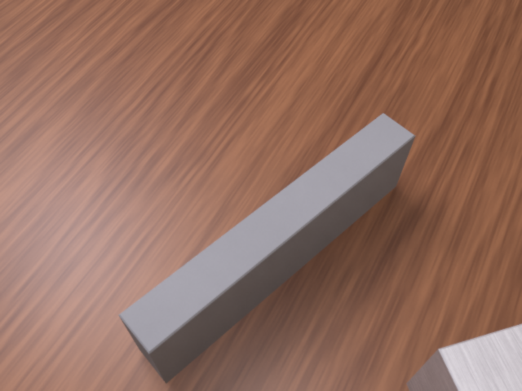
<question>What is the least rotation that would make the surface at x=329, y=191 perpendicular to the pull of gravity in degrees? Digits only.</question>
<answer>0</answer>
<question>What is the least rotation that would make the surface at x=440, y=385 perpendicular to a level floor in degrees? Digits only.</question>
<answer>0</answer>
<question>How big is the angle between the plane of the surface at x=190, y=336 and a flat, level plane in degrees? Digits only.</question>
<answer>90</answer>
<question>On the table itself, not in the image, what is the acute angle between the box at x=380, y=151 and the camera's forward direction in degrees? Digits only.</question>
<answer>47</answer>
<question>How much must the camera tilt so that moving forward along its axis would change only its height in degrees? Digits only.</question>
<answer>34</answer>
